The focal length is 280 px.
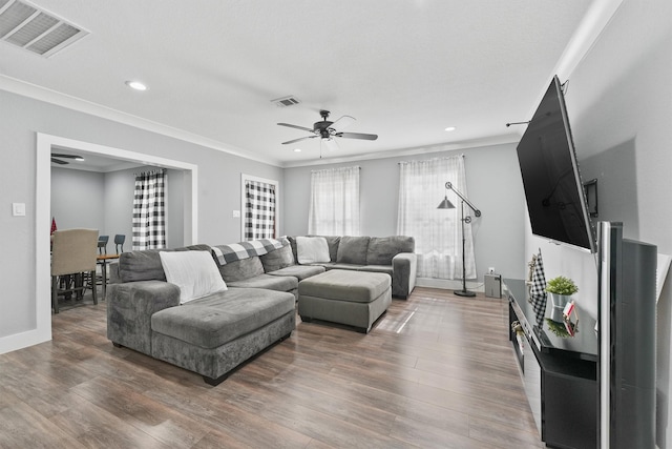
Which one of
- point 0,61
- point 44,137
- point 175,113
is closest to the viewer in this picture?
point 0,61

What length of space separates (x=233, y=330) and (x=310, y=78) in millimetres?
2235

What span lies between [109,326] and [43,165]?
1.76 metres

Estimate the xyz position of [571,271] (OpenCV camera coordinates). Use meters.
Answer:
(1.79, 0.36, 2.11)

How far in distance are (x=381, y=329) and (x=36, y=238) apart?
3612mm

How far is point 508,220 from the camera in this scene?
4406 mm

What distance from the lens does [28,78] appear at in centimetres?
254

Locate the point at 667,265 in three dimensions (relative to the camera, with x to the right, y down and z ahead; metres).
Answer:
(1.27, 0.16, 1.06)

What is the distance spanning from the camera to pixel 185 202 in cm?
436

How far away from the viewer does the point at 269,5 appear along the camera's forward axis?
1674mm

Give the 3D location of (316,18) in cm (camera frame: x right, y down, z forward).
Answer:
(-12, -131, 177)

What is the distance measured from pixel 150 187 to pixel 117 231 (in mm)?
2160

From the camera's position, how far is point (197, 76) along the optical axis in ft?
8.19

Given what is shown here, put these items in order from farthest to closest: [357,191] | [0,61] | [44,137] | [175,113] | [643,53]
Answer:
[357,191]
[175,113]
[44,137]
[0,61]
[643,53]

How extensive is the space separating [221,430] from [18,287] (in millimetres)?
2683

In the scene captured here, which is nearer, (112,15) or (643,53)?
(643,53)

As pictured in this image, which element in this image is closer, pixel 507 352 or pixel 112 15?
pixel 112 15

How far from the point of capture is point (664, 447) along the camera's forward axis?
1.08 metres

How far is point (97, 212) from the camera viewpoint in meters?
6.50

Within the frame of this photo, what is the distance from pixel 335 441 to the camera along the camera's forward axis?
4.83 feet

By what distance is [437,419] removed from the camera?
1.64m

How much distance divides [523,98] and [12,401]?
493cm

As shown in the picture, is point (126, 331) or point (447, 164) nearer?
point (126, 331)
